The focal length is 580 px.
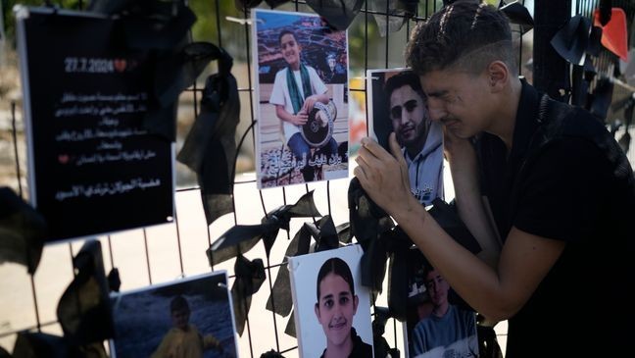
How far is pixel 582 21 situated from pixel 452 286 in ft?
2.25

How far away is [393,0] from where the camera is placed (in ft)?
3.49

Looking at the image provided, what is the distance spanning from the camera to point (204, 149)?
0.78m

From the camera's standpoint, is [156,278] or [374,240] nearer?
[374,240]

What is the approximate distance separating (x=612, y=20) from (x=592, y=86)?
0.65 ft

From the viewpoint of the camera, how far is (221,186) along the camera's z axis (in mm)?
814

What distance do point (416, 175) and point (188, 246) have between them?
2.93 meters

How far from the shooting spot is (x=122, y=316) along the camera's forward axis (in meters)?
0.75

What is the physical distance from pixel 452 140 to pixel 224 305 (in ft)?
1.79

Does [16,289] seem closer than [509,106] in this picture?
No

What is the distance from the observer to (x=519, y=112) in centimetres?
102

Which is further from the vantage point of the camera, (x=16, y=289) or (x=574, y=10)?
(x=16, y=289)

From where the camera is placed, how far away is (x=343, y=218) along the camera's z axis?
12.8ft

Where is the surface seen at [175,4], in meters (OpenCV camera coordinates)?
(-0.17, -0.21, 0.69)

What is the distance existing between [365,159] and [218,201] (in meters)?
0.26

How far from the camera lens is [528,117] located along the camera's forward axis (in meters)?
1.02

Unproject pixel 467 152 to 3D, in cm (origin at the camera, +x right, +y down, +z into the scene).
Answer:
(29, -5, 113)

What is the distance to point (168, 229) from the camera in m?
4.33

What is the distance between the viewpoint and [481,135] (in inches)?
44.6

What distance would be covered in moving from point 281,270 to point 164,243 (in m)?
3.20

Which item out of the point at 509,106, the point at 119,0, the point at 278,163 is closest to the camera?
the point at 119,0

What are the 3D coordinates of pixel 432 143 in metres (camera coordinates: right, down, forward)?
(0.20, -0.06, 1.04)

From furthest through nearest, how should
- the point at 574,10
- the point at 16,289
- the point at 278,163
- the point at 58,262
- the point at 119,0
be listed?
1. the point at 58,262
2. the point at 16,289
3. the point at 574,10
4. the point at 278,163
5. the point at 119,0
